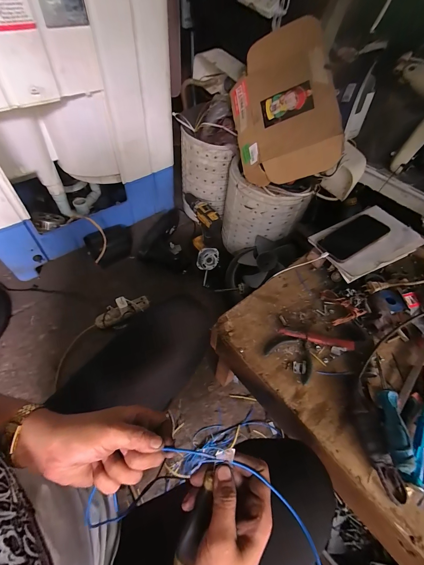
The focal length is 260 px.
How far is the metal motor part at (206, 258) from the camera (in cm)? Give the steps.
Endpoints: (207, 247), (207, 271)
Physical span ≈ 8.7 cm
Span in pixels = 271 - 247 = 24 px
Distance = focal length · physical span / span in pixels = 260 · 8.7 / 24 = 94.2 cm
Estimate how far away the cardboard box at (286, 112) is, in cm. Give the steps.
Endpoints: (271, 32), (301, 179)
Physical span ≈ 39.9 cm
Span in pixels = √((301 - 271)² + (179 - 32)²) = 150 px
Distance = focal length · physical span / span in pixels = 260 · 39.9 / 150 = 69.2 cm
